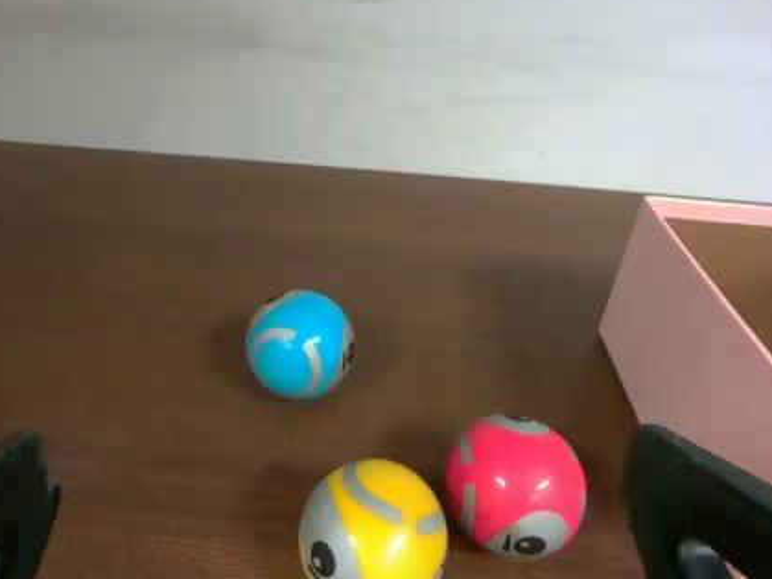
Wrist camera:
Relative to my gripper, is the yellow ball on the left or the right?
Right.

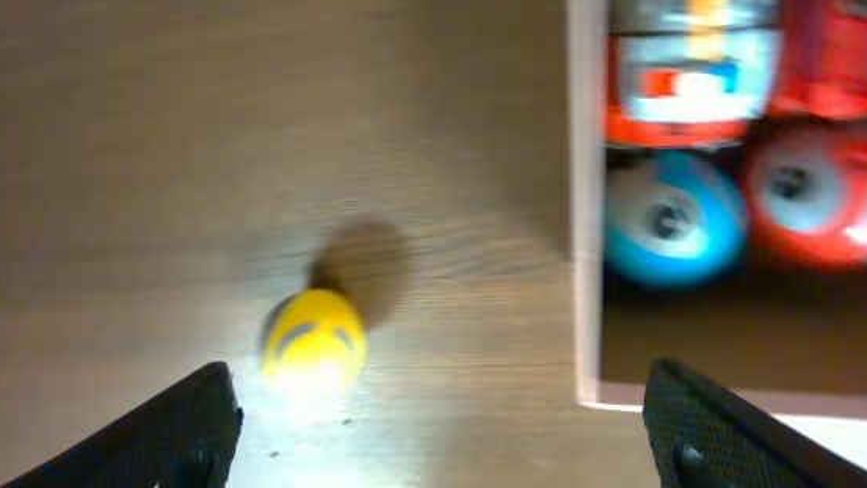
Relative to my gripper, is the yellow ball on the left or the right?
Left.

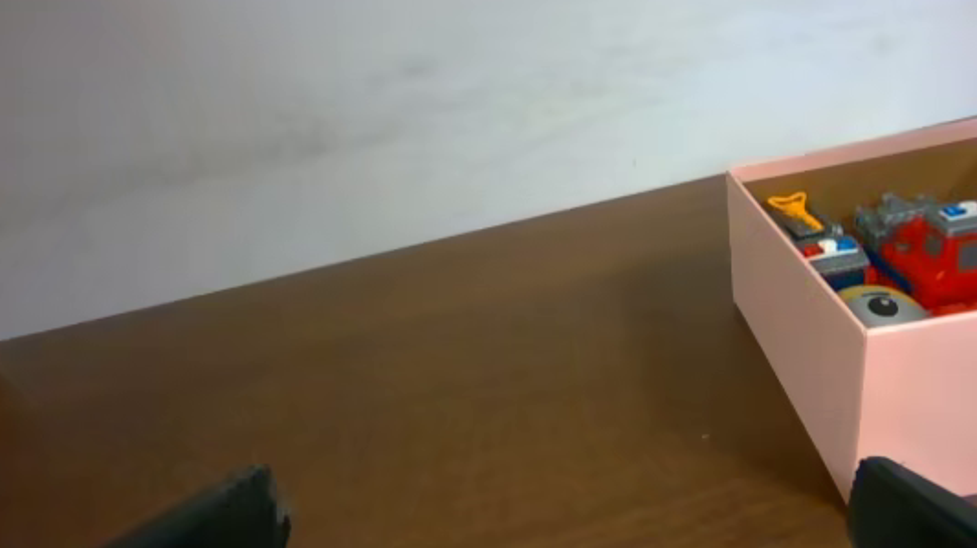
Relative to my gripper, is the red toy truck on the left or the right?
Right.

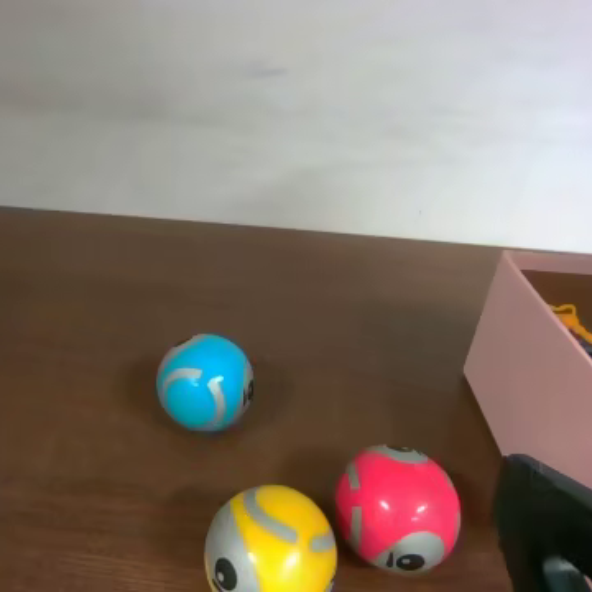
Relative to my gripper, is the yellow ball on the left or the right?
Right.

